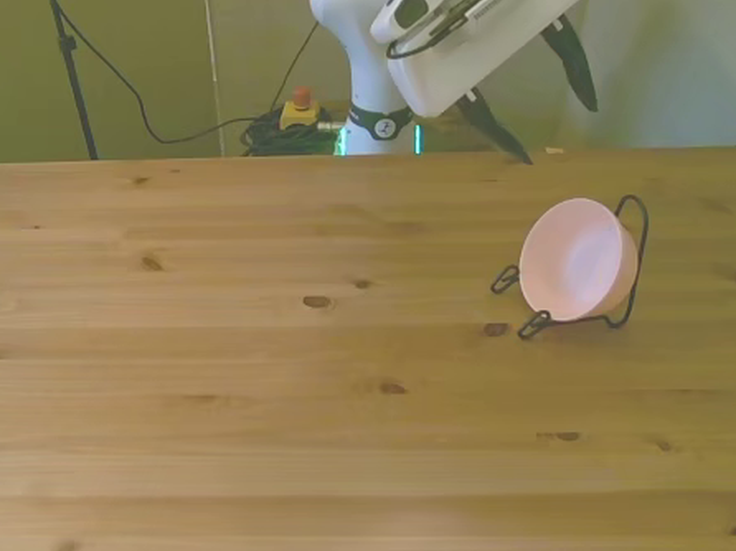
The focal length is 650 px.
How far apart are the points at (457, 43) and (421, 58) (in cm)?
3.6
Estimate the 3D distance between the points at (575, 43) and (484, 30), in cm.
9.2
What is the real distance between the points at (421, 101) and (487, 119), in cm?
7.0
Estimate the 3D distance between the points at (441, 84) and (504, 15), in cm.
8.4
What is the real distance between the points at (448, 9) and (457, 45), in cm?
3.4
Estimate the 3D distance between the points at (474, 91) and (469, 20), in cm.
6.5
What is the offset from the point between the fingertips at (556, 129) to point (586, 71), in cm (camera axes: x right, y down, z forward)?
2.0, -5.3, -2.0
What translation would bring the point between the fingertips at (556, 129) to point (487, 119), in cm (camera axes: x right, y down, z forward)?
-7.4, -0.7, -1.9
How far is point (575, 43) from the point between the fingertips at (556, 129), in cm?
8.2
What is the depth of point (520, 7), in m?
0.600
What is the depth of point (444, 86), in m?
0.608
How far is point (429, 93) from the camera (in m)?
0.608
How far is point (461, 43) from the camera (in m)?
0.602
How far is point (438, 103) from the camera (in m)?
0.611
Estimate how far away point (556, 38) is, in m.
0.615
